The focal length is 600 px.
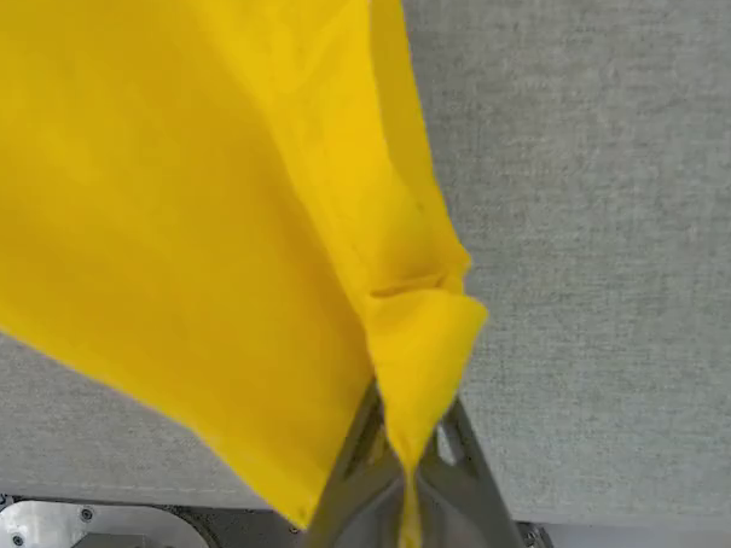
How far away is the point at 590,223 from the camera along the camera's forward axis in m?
0.112

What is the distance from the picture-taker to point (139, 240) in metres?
0.121

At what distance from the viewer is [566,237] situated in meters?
0.113

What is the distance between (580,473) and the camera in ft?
0.454

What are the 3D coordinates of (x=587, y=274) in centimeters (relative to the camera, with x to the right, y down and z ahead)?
(4.4, 0.0, 11.5)

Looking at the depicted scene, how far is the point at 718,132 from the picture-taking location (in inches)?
4.06

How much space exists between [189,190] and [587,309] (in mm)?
82

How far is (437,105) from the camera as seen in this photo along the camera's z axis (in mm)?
112

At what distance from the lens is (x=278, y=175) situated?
115 millimetres

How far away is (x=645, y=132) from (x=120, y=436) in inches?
5.61

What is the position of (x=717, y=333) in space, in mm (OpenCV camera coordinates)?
(72, 12, 116)

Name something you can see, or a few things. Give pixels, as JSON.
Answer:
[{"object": "garment", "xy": [38, 105]}]

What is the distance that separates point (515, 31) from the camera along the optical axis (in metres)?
0.105

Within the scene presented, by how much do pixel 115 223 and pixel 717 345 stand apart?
125 millimetres

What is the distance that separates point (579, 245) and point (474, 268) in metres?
0.021
